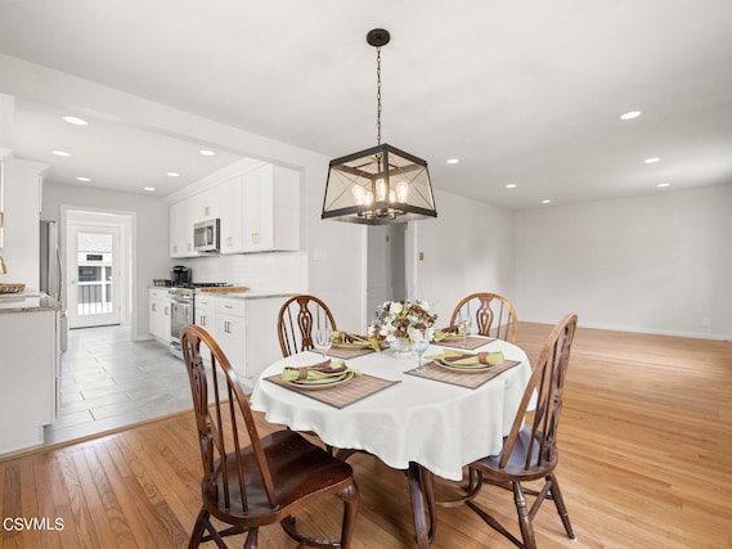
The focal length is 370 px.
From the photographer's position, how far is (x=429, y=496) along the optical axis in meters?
1.58

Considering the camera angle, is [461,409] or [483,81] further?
[483,81]

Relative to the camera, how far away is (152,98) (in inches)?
108

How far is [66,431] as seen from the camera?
103 inches

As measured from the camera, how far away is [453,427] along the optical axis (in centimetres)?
132

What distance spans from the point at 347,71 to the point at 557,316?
6762 millimetres

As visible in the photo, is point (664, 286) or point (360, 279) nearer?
point (360, 279)

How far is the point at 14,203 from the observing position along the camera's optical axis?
4.16 metres

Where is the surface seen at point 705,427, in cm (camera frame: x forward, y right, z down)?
(276, 250, 113)

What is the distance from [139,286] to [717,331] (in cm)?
924

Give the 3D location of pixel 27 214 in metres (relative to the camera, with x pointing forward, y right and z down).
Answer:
(4.25, -3.89, -0.70)

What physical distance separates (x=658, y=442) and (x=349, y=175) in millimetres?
2690

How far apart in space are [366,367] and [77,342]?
5.90m

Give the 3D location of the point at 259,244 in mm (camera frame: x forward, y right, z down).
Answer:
(4169, -1198, -332)

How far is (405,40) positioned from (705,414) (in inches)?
141

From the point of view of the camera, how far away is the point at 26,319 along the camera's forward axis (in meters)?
2.38

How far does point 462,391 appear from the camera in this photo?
143 cm

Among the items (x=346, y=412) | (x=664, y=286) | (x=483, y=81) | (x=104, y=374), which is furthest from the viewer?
(x=664, y=286)

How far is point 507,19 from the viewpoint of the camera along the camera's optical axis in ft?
6.25

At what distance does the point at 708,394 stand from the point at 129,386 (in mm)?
5464

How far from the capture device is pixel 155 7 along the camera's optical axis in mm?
1808

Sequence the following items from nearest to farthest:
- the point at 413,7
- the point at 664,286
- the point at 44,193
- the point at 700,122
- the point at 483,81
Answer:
the point at 413,7 < the point at 483,81 < the point at 700,122 < the point at 44,193 < the point at 664,286

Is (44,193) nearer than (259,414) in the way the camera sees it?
No
